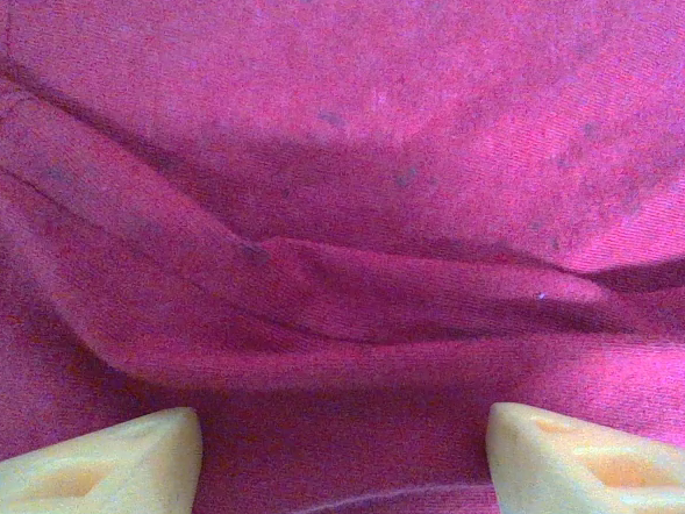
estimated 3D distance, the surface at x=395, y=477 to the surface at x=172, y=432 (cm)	5
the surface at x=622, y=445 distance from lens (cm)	7
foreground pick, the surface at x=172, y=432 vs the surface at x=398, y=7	surface at x=172, y=432
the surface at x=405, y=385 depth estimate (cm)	10
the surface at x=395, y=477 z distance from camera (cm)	10
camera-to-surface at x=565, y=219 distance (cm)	11
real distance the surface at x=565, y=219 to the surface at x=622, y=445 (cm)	5
